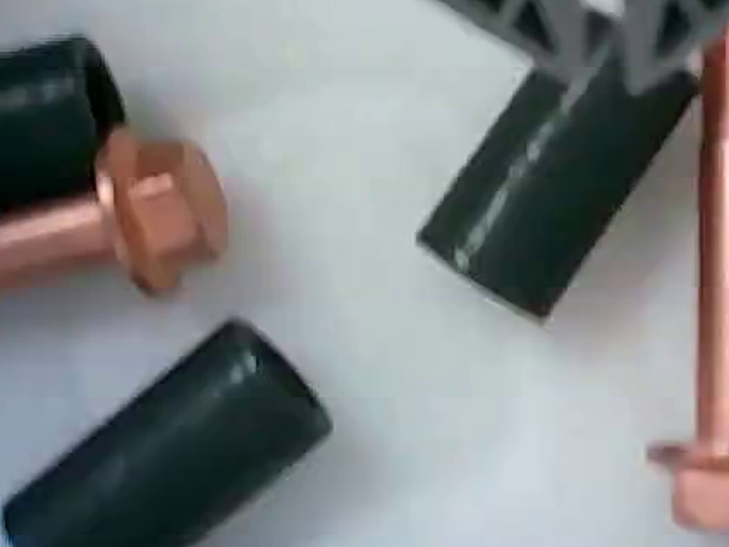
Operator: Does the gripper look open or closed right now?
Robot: Can't tell from this view
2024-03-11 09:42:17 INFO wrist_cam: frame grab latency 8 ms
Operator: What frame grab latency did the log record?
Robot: 8 ms
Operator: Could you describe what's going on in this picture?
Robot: Dark cylindrical pieces and copper-coloured bolts lie spread out on a pale surface. A grey lattice-like part, probably the gripper, reaches in from the top edge over one of the dark cylinders.
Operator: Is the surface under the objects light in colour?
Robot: Yes, it is a pale whitish grey.
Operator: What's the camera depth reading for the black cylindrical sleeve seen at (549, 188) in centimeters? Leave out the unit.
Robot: 19.0
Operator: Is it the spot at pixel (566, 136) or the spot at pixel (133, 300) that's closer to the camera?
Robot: spot at pixel (566, 136)
